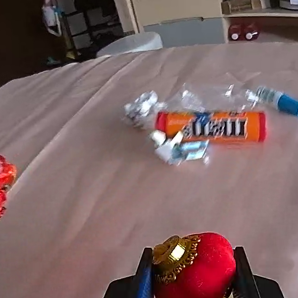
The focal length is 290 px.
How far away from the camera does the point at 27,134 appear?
1.290ft

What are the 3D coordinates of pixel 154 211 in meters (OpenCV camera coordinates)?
(0.004, 0.046, 0.212)

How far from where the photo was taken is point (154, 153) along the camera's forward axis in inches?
10.69

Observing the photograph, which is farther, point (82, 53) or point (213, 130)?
point (82, 53)

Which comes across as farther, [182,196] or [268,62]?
[268,62]

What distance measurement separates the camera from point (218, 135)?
9.66 inches

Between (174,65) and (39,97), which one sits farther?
(39,97)

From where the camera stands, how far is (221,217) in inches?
7.47

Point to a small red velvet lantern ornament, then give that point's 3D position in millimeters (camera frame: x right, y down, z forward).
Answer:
[198,275], at (16, 43, 90)

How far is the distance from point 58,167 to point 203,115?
159mm

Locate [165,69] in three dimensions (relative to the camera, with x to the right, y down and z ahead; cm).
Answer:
(2.5, -12.8, 45.0)

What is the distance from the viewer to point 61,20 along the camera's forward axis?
6.718ft

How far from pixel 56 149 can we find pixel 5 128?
0.192 meters

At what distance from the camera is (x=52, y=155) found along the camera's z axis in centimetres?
32.0

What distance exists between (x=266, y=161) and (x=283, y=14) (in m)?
1.402

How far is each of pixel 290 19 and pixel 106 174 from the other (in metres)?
1.581

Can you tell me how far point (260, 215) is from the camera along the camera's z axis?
181 mm

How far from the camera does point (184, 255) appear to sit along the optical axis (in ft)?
0.317
